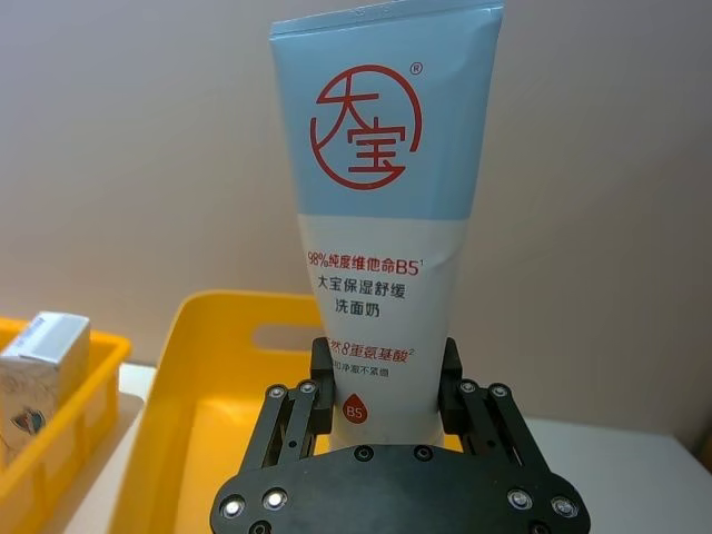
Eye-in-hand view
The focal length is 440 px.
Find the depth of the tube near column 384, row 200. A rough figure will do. Roughly 14cm from the viewpoint.
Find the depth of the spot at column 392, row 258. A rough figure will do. Roughly 14cm from the viewpoint.
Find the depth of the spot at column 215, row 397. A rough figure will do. Roughly 42cm from the viewpoint.
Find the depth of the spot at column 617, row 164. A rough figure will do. Roughly 39cm from the viewpoint.
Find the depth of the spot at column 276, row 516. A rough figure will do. Roughly 11cm from the viewpoint.
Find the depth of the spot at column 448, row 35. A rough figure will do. Roughly 12cm from the viewpoint.
